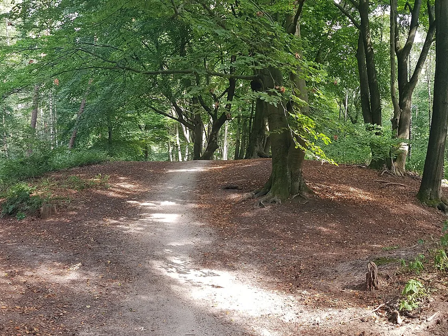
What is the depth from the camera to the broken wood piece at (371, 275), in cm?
531.2
